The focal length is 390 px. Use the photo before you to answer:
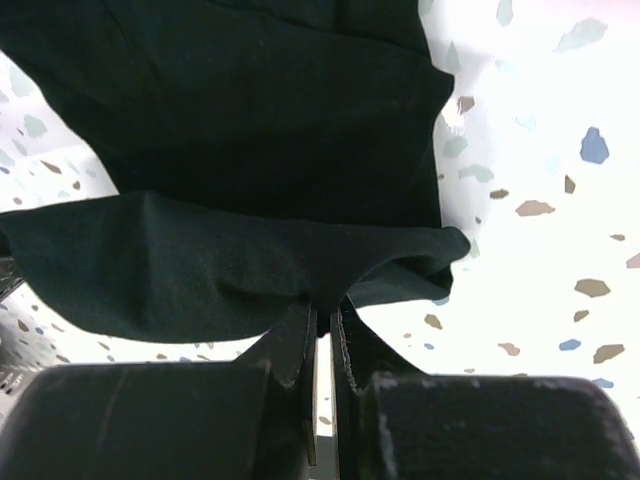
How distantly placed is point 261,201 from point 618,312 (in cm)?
24.8

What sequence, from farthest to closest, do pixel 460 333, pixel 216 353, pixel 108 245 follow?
1. pixel 216 353
2. pixel 460 333
3. pixel 108 245

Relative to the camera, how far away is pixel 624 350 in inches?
10.91

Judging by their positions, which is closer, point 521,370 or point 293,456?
point 521,370

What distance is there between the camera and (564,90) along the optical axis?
188mm

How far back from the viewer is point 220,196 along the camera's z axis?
0.265m

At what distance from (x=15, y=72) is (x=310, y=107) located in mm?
209

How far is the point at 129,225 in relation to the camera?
20.7cm

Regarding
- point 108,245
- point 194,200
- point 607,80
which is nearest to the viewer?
point 607,80

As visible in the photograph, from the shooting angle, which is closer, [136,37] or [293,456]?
[293,456]

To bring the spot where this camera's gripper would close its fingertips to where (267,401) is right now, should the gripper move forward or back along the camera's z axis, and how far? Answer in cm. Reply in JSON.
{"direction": "back", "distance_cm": 11.1}

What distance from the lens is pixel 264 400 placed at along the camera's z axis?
37 millimetres

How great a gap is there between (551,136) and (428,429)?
0.707 ft

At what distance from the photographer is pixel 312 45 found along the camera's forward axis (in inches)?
7.77

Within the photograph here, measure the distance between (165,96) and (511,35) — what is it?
0.194m

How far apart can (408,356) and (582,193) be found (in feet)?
0.626

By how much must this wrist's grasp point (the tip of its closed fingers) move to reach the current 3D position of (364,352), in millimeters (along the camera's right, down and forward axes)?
(9, 5, -66)

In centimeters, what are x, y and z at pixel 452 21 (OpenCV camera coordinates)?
(5.8, -10.5, 18.3)

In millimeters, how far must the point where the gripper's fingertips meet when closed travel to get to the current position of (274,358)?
70

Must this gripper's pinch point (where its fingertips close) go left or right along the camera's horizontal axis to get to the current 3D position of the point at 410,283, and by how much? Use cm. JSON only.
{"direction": "right", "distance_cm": 5.1}

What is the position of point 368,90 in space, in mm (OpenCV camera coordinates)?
(21, -81, 204)

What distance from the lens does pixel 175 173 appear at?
26.9 centimetres

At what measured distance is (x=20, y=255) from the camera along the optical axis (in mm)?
209

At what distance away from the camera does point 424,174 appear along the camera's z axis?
22.4 centimetres

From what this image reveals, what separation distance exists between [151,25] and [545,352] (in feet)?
1.122

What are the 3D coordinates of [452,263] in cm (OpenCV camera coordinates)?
(8.5, 1.2, 26.9)
